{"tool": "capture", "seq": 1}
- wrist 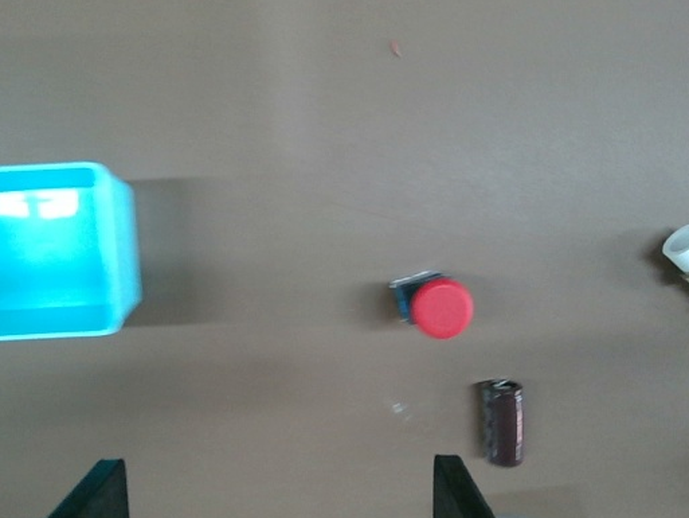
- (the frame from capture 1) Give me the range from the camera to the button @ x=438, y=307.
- 33.3 cm
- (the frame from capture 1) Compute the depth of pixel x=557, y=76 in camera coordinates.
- 40.7 cm
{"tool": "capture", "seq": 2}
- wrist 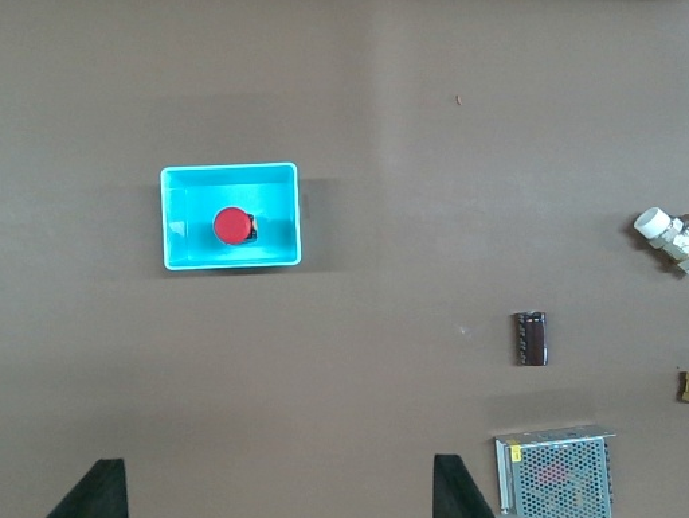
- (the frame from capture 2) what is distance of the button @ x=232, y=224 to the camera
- 53.8 cm
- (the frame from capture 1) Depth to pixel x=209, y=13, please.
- 37.8 cm
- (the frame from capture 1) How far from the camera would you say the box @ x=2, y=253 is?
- 37.6 cm
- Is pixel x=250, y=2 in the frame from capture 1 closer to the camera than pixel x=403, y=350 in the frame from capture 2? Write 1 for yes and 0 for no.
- 1
